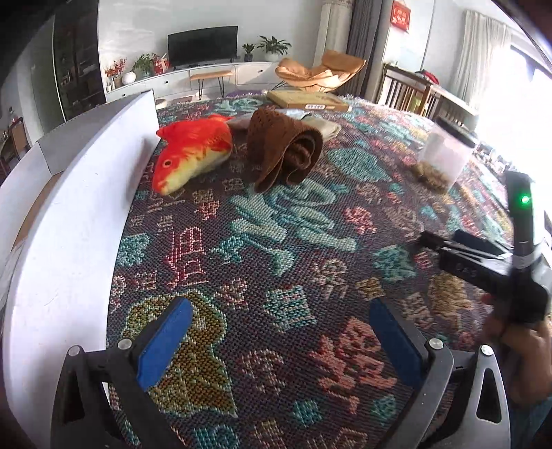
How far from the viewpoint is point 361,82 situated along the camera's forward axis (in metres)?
1.963

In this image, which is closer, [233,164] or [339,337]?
[339,337]

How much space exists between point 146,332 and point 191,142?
0.212 metres

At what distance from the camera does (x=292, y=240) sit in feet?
0.657

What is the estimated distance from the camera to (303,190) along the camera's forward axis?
0.814 ft

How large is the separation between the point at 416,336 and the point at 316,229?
153 mm

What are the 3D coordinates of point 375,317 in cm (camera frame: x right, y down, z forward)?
(5.1, 4.3, 10.0)

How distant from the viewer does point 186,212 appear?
211mm

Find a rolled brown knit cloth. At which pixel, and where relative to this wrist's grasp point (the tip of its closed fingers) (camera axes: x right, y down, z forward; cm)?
[286,148], offset (0.7, -12.0, 6.0)

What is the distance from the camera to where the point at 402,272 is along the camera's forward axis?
0.608 feet

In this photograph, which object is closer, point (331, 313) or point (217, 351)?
point (217, 351)

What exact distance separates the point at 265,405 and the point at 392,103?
2.763 m

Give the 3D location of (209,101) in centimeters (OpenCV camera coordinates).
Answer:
(-18.2, -35.5, 45.3)

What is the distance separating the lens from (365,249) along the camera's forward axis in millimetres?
201

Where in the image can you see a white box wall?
(79,214)

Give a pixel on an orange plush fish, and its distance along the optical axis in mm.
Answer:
[191, 152], 207 mm

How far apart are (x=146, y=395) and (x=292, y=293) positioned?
0.135 m

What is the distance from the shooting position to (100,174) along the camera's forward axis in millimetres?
139

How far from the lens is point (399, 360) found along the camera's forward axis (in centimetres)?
7.0

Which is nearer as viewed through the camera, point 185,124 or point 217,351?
point 217,351
